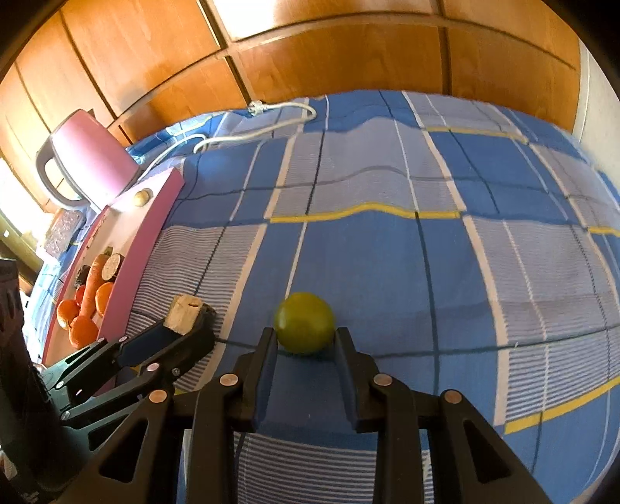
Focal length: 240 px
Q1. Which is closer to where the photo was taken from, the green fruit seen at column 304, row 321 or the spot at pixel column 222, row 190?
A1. the green fruit seen at column 304, row 321

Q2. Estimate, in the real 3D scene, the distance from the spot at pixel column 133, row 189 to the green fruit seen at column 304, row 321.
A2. approximately 0.361 meters

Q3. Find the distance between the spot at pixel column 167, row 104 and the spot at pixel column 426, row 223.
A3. approximately 0.576 meters

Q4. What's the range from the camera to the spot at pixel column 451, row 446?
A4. approximately 0.044 meters

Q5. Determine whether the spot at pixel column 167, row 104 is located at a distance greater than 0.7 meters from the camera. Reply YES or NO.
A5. NO

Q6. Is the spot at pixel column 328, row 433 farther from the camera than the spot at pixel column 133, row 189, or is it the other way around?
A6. the spot at pixel column 133, row 189

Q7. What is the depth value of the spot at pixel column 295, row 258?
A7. approximately 0.173 meters

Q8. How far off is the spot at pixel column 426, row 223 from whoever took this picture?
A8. approximately 0.157 meters

